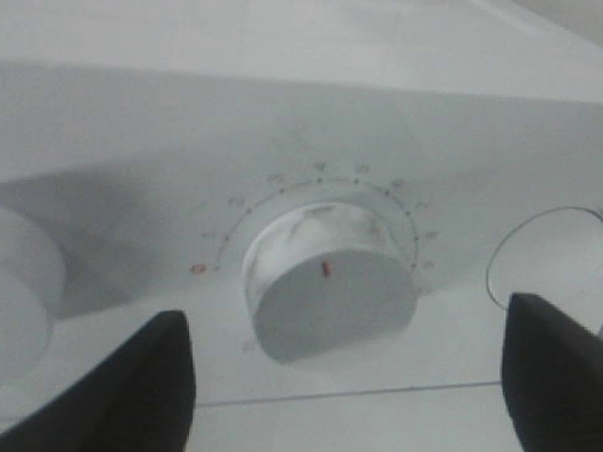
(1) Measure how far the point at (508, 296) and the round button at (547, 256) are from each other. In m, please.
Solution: 0.015 m.
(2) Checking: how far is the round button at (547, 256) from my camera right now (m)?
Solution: 0.152 m.
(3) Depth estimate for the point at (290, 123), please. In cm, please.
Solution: 11.9 cm.
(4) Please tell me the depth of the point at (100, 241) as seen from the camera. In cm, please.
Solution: 12.7 cm.
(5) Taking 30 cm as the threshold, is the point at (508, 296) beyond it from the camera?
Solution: No.
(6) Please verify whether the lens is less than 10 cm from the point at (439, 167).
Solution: No.
